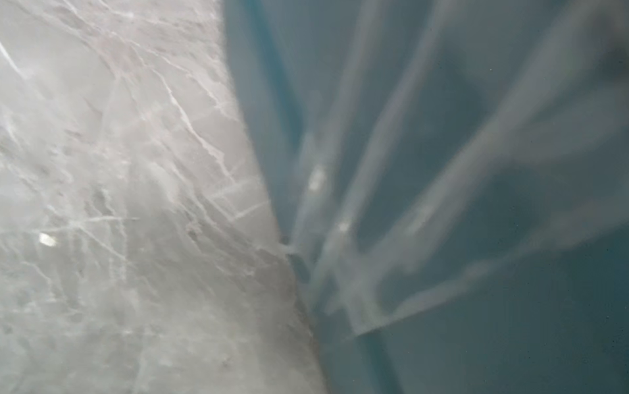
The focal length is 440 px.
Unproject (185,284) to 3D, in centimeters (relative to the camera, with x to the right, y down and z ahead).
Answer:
(-5.1, 3.3, 17.6)

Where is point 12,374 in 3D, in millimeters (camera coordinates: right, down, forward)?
(-107, 60, 159)

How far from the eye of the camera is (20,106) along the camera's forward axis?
188mm

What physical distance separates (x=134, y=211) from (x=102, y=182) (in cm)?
1.7

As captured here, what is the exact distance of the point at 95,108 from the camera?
19.3 cm

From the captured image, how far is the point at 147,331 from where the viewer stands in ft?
0.552

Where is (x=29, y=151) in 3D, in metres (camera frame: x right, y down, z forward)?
(-0.112, -0.016, 0.183)

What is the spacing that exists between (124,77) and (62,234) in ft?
0.221

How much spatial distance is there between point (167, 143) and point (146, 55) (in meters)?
0.040

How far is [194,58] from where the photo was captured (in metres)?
0.207

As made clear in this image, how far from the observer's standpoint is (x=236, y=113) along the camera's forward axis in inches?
7.95

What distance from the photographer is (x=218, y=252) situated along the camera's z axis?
0.182 meters

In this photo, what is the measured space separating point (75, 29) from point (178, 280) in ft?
0.368

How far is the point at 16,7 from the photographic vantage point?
7.91 inches

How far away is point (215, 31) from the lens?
0.213 meters

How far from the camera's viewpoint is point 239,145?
198 millimetres

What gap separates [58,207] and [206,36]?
0.308 ft

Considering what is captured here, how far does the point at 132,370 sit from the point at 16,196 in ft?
0.255
